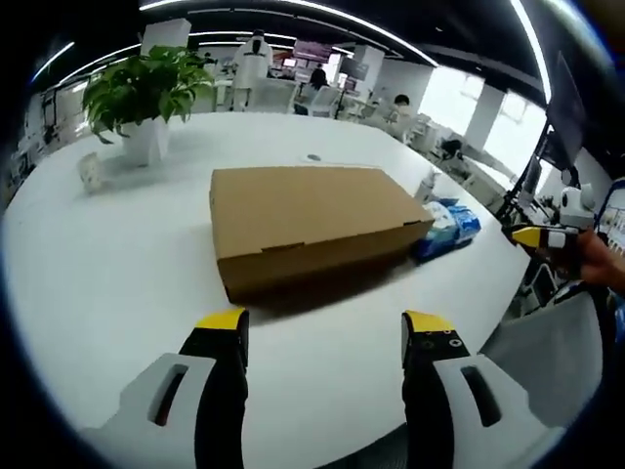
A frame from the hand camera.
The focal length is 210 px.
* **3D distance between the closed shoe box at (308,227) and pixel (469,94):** 587.5 cm.
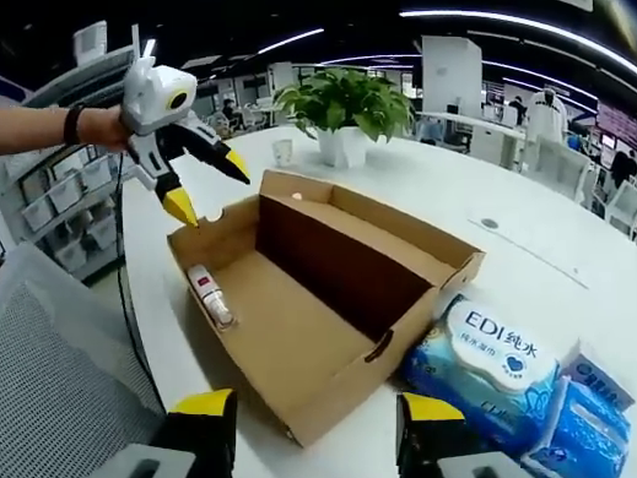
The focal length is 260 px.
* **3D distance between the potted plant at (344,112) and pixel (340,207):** 29.4 cm.
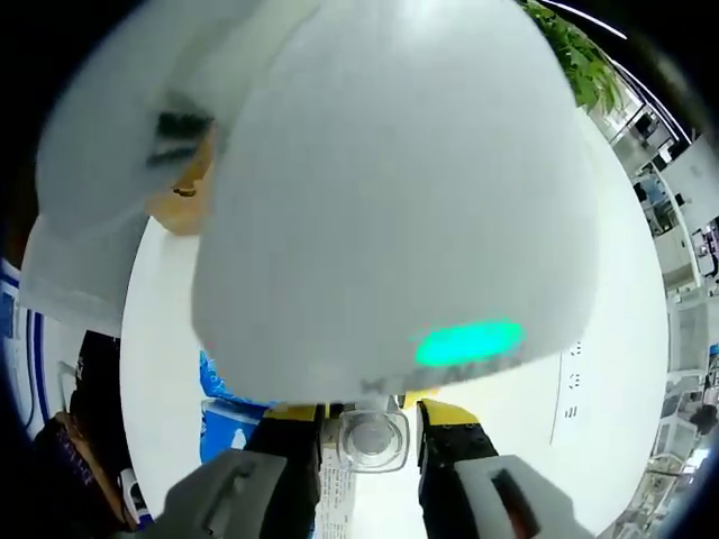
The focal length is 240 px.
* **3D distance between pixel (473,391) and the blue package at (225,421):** 21.3 cm.
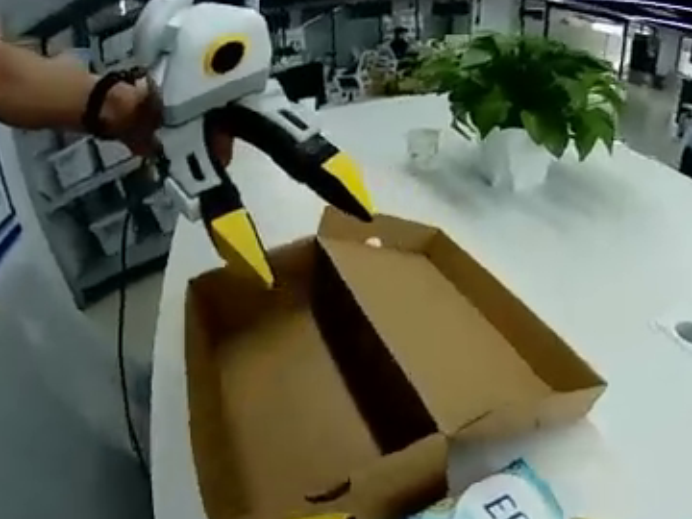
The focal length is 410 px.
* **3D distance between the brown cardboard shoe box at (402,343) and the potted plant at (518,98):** 49.3 cm.
